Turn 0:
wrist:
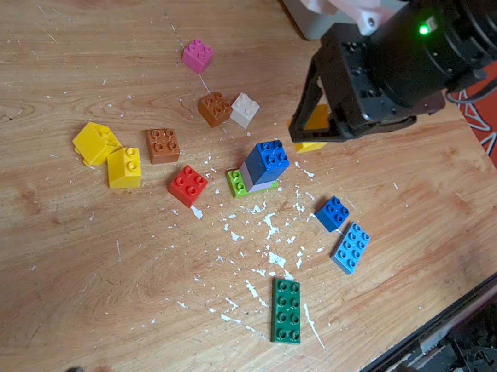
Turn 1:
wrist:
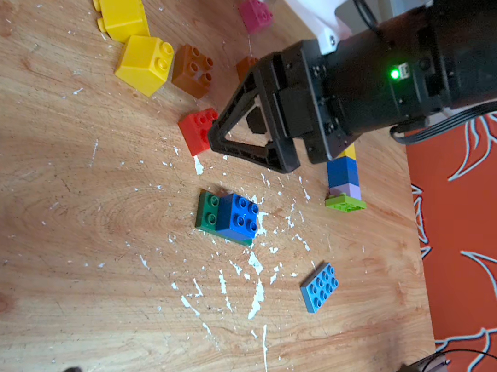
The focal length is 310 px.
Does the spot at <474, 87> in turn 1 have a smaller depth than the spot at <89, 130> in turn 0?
Yep.
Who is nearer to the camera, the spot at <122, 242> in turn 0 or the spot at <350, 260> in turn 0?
The spot at <122, 242> in turn 0.
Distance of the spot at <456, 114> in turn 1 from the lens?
About 18.2cm.
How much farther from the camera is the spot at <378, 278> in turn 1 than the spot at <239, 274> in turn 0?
17.1cm.
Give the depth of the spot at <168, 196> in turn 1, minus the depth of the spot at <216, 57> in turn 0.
-20.8cm.
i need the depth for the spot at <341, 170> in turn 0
About 47.2cm.
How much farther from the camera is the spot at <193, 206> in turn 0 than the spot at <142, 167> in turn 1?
11.2cm.
